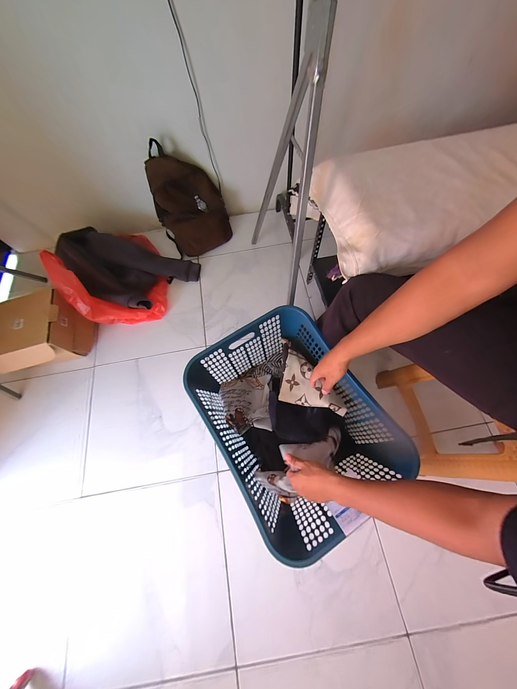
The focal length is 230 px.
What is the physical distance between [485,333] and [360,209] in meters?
0.365

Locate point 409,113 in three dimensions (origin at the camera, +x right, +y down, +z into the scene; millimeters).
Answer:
(723, -1103, 1097)

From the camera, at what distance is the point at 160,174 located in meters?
0.974

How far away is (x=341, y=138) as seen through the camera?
1048mm

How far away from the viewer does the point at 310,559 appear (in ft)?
1.625

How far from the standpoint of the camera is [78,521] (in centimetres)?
83.8

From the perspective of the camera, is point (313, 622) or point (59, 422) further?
point (59, 422)

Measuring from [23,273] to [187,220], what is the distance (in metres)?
0.823

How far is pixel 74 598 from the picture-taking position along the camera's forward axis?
77.4 centimetres

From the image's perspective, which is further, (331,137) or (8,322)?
(331,137)

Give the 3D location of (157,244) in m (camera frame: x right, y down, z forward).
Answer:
(-0.539, -0.534, 1.222)

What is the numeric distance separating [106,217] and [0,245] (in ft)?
1.904

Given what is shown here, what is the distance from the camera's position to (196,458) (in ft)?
2.859

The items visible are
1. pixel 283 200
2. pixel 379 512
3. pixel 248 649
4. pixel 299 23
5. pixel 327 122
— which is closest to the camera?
pixel 379 512

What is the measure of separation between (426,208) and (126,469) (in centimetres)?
124.3

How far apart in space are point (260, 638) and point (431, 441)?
827mm

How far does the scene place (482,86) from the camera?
1014 mm

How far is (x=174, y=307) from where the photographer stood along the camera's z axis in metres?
1.114

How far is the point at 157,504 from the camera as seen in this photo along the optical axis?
836 millimetres

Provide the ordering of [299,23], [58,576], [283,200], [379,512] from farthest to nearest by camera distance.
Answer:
[283,200]
[58,576]
[299,23]
[379,512]

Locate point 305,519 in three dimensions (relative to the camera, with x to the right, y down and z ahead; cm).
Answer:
(13.0, 48.3, 63.4)

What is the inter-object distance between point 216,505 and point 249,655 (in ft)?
1.245

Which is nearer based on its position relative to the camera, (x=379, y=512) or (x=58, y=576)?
(x=379, y=512)
